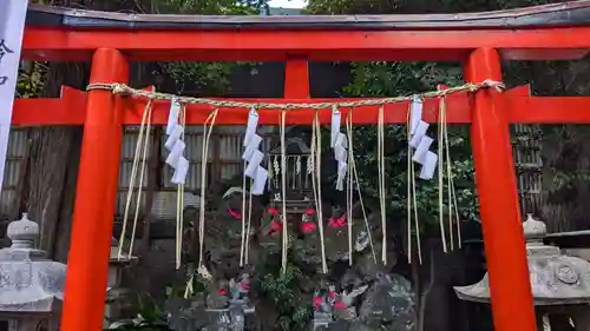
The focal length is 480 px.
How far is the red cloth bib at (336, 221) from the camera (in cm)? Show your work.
Edges: (328, 223), (346, 221)
Actual size: about 22.9 cm
Size in pixels = sqrt((346 - 328)^2 + (223 - 221)^2) = 18 px
Depth = focal length * actual size / size in pixels = 480 * 22.9 / 18 = 610.7 cm
